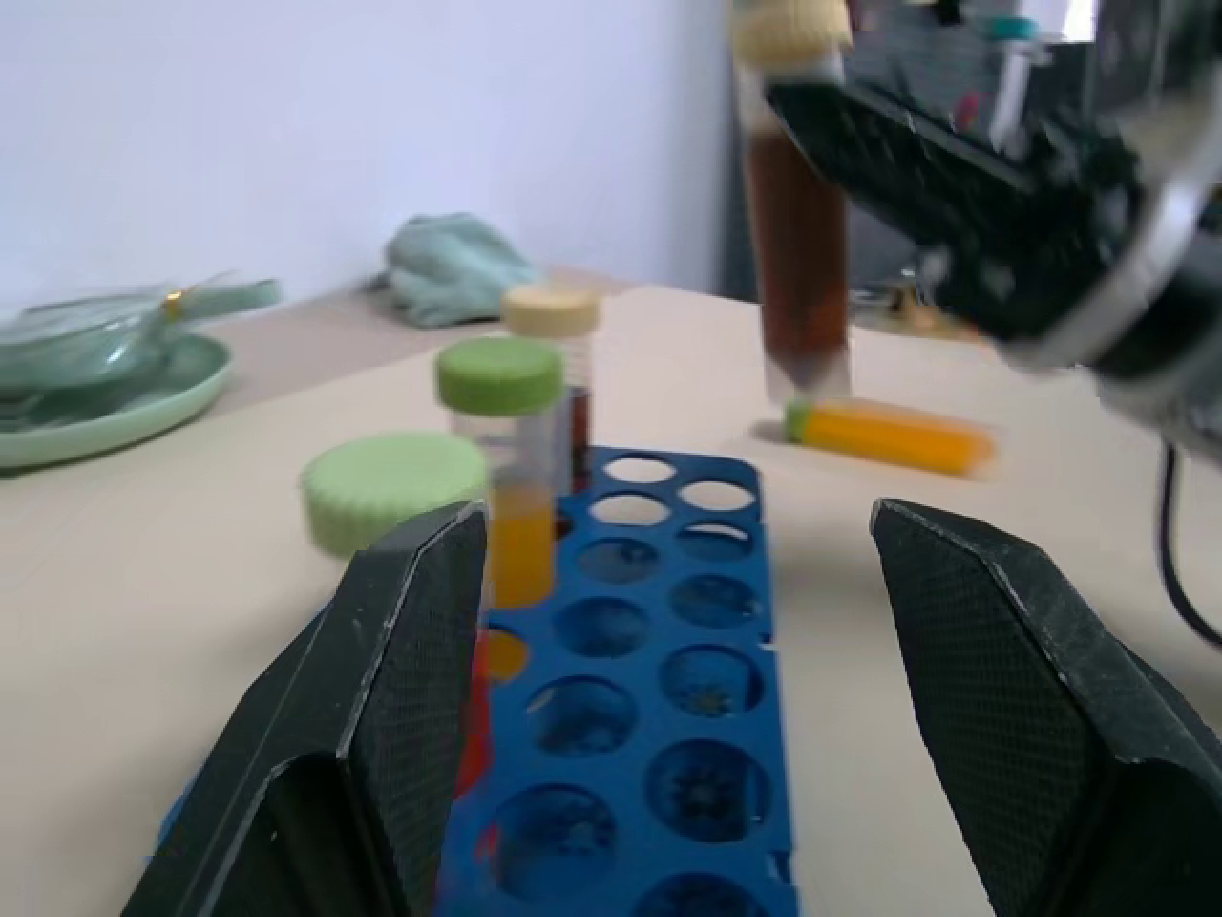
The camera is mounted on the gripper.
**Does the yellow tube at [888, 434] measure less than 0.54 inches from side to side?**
no

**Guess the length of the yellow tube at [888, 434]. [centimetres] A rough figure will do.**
11 centimetres

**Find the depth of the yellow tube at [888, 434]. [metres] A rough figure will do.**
0.41 metres

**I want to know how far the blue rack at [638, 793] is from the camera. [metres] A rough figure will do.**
0.16 metres

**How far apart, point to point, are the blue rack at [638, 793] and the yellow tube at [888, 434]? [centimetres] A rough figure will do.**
30 centimetres

